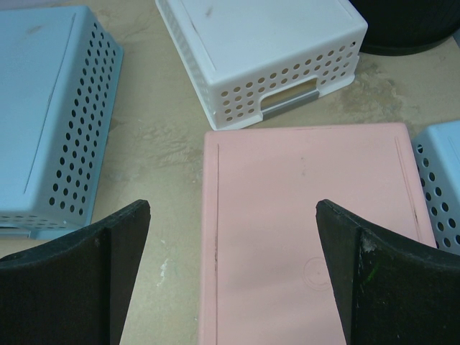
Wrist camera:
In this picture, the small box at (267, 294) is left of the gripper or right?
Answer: Right
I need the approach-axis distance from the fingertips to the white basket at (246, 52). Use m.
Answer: 0.214 metres
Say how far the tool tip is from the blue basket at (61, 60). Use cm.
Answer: 30.1 centimetres
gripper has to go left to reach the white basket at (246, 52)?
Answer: No
